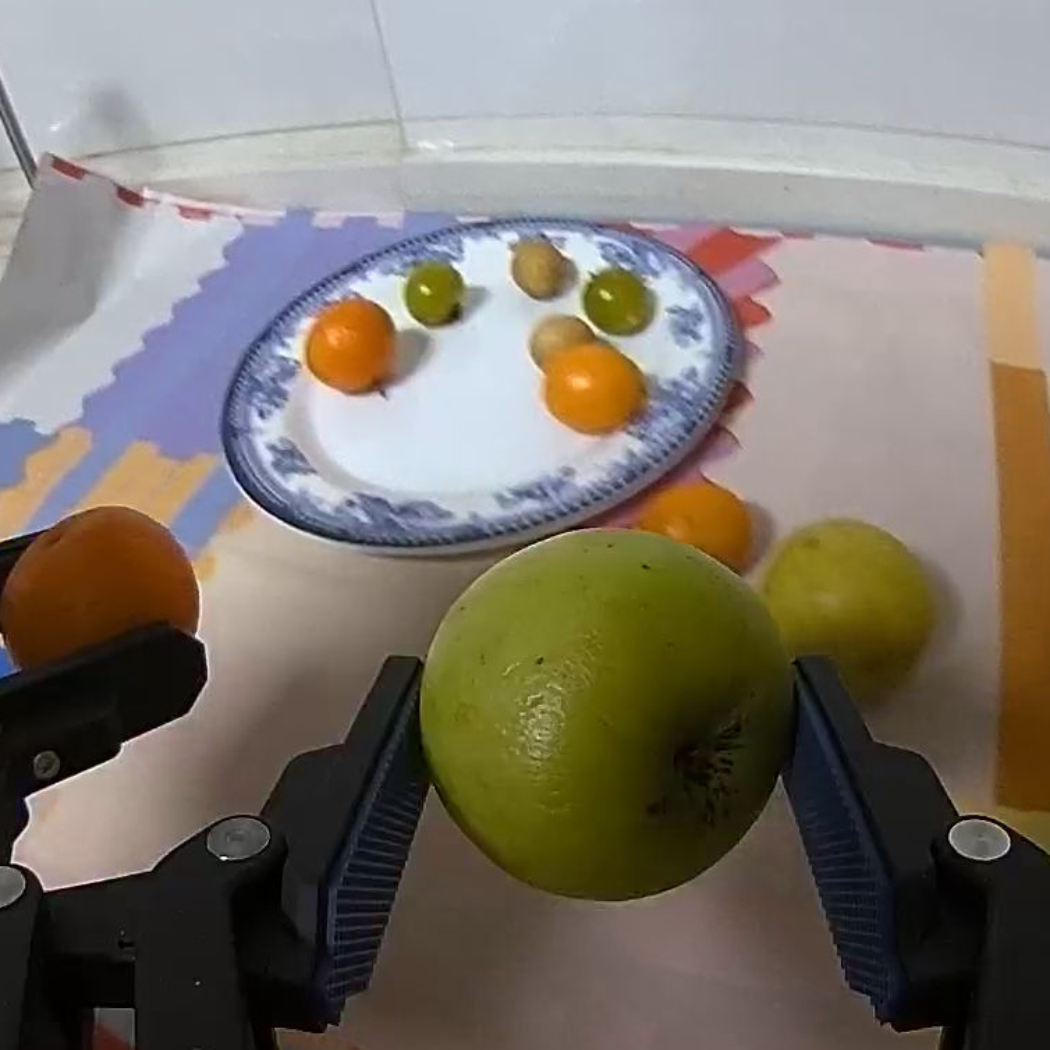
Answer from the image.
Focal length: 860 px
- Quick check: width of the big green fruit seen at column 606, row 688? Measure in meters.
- 0.045 m
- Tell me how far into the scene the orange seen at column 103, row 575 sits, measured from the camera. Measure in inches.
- 5.3 in
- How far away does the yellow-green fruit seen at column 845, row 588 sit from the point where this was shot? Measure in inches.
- 8.2 in
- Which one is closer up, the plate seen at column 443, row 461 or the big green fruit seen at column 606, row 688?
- The big green fruit
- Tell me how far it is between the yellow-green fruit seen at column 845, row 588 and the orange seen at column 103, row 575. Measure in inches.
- 6.6 in
